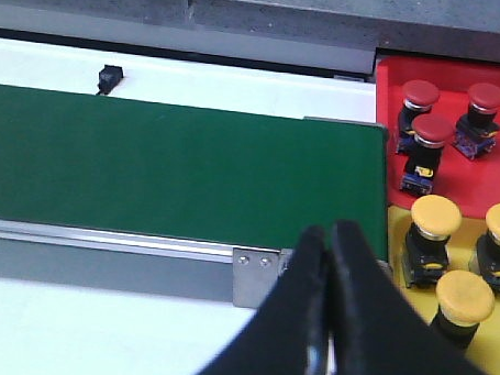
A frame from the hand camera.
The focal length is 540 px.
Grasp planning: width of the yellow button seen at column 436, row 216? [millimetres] 37 mm.
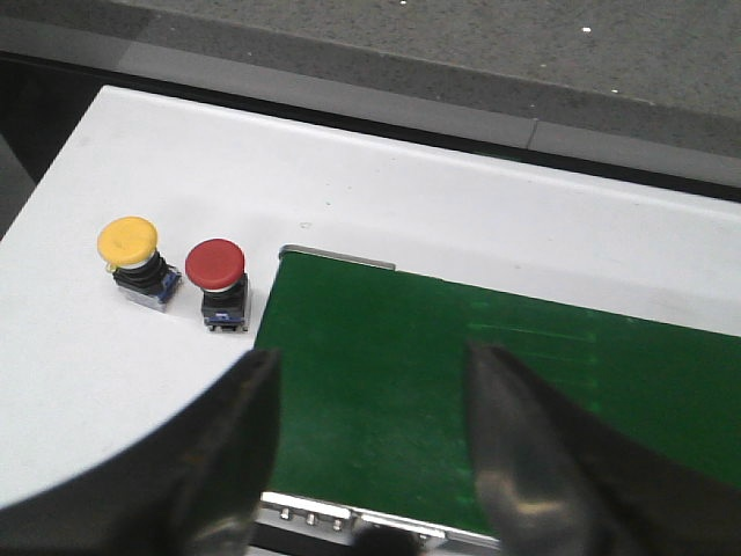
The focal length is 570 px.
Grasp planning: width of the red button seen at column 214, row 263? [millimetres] 37 mm.
